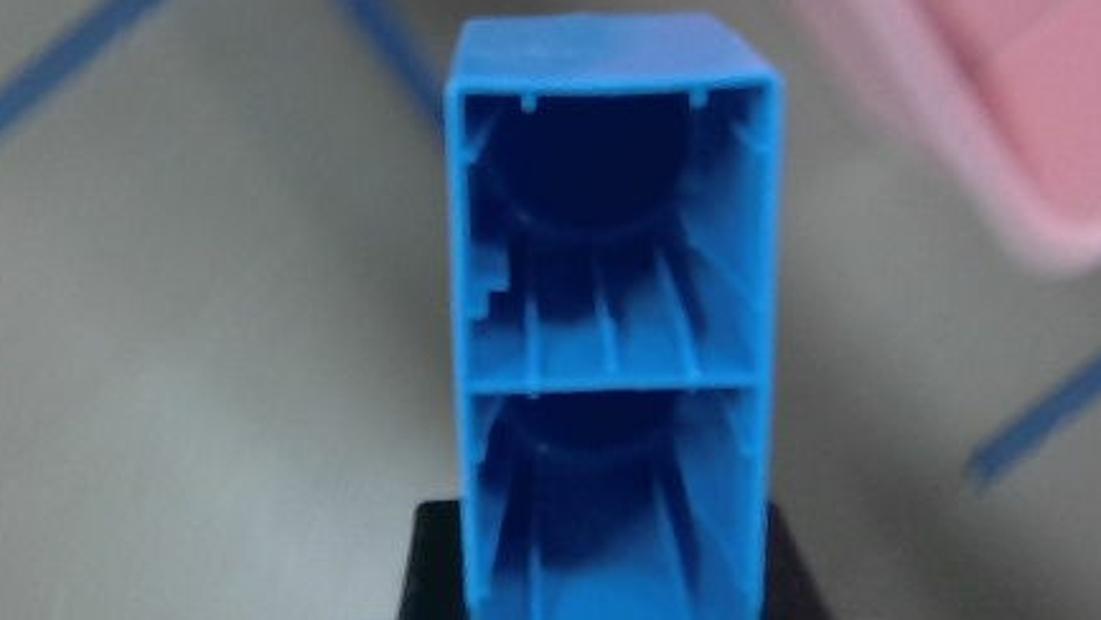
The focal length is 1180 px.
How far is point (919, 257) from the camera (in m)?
0.319
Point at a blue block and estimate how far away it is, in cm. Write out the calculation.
Location: (614, 367)
Edges: (456, 379), (774, 379)
Apparent size = 774 - 456 = 318 px
True size ~ 3.3 cm
Distance from the camera = focal length * true size / apparent size = 1180 * 3.3 / 318 = 12.2 cm
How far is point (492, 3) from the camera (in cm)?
30.7
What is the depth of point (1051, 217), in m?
0.219
